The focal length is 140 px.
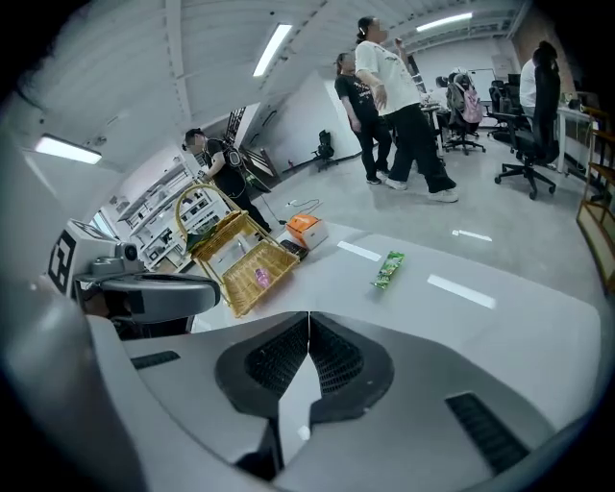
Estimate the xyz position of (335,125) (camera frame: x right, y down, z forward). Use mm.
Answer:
(713, -3240, 3418)

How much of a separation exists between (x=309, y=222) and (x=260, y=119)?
638.8 centimetres

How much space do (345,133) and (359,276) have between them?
174.60 inches

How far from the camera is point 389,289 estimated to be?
26.0cm

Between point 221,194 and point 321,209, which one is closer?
point 221,194

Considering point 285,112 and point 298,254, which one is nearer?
point 298,254

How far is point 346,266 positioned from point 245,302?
0.966ft

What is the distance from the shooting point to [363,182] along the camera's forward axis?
6.610 ft

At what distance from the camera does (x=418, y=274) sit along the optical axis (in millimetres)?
251

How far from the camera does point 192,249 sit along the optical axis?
0.244m

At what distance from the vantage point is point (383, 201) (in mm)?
1365

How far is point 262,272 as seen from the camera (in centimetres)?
39.5

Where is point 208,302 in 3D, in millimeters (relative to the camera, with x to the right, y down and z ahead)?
(-88, 53, 104)

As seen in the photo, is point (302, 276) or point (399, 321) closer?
point (399, 321)

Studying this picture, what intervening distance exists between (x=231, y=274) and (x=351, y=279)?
42.3cm

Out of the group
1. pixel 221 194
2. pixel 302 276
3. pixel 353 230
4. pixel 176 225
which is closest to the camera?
pixel 221 194

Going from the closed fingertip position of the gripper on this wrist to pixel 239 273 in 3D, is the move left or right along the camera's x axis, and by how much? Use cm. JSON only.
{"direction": "left", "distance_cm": 25.3}

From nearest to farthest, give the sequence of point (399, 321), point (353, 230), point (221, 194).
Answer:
1. point (399, 321)
2. point (221, 194)
3. point (353, 230)

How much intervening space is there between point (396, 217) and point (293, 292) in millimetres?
1104

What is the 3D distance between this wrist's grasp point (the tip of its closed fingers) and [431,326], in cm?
22.9

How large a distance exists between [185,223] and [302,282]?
141.1cm

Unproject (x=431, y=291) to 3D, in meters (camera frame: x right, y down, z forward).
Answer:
(0.222, 0.093, 0.212)

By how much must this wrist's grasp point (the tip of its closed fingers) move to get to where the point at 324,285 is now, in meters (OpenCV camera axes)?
(0.041, 0.057, 0.237)

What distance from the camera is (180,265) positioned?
2.545m

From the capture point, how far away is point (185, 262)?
8.424 feet

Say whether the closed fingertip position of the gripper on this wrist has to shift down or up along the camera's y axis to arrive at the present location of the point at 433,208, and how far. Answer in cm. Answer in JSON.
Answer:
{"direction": "up", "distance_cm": 31.8}

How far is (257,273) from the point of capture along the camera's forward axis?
1.295 ft
